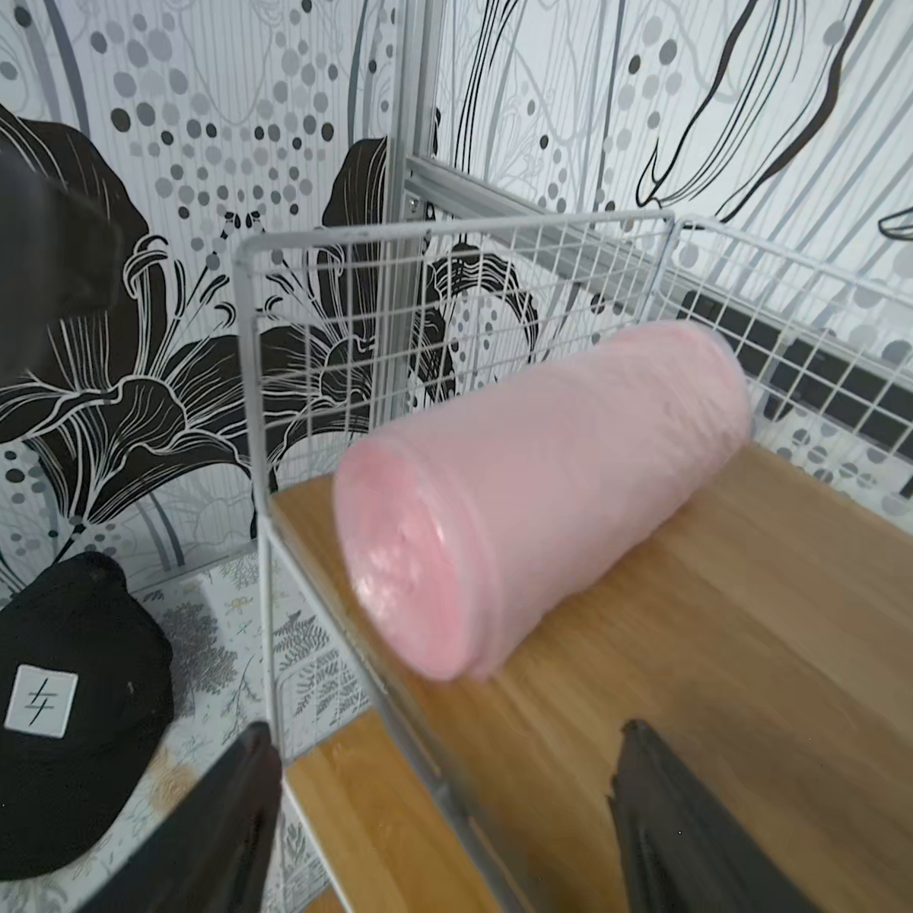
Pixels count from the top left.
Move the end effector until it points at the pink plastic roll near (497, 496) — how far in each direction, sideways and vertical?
0.9 cm to the right, then 3.6 cm up
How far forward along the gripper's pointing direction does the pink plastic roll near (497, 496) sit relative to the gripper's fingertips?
2.4 cm
